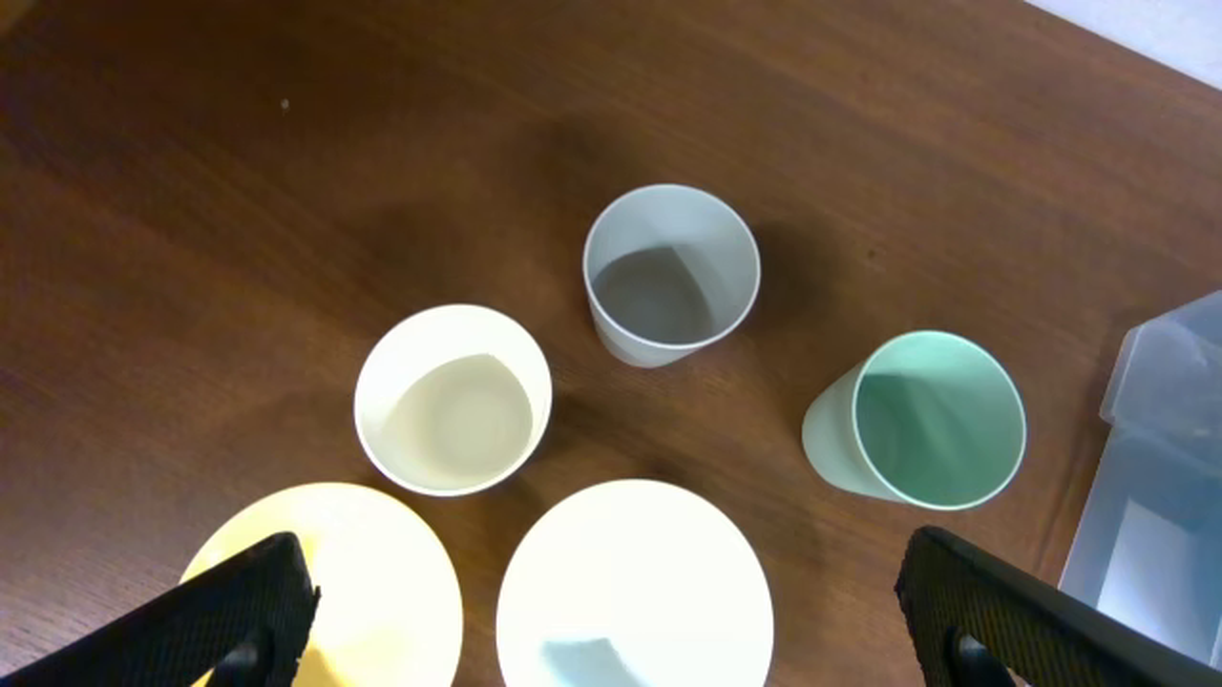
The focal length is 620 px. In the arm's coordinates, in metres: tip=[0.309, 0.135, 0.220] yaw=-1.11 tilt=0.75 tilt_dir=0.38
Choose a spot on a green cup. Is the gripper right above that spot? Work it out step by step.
Green cup: at (913, 428)
Going straight down, the gripper lands at: (574, 539)
Gap right in the image ≈ 0.179 m
Gap up in the image ≈ 0.059 m
Image right, in the arm's axes = (cos(yaw), sin(yaw)) = (cos(-1.11), sin(-1.11)) = (0.445, -0.896)
Image up, in the arm's axes = (-sin(yaw), cos(yaw)) = (0.896, 0.445)
Move = gap right × image right + gap up × image up = 0.179 × (0.445, -0.896) + 0.059 × (0.896, 0.445) = (0.133, -0.134) m
Goal = tip + move = (0.309, 0.135) + (0.133, -0.134) = (0.442, 0.001) m
Length of the move = √(0.133² + (-0.134)²) = 0.189 m
Lined up (within 0.02 m)? 0.189 ≥ 0.02, so no
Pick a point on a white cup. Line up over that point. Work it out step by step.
White cup: at (673, 254)
Going straight down, the gripper lands at: (574, 539)
Gap right in the image ≈ 0.048 m
Gap up in the image ≈ 0.146 m
Image right, in the arm's axes = (cos(yaw), sin(yaw)) = (cos(-1.11), sin(-1.11)) = (0.445, -0.896)
Image up, in the arm's axes = (-sin(yaw), cos(yaw)) = (0.896, 0.445)
Move = gap right × image right + gap up × image up = 0.048 × (0.445, -0.896) + 0.146 × (0.896, 0.445) = (0.152, 0.022) m
Goal = tip + move = (0.309, 0.135) + (0.152, 0.022) = (0.461, 0.157) m
Length of the move = √(0.152² + 0.022²) = 0.154 m
Lined up before moving (within 0.02 m)? 0.154 ≥ 0.02, so no
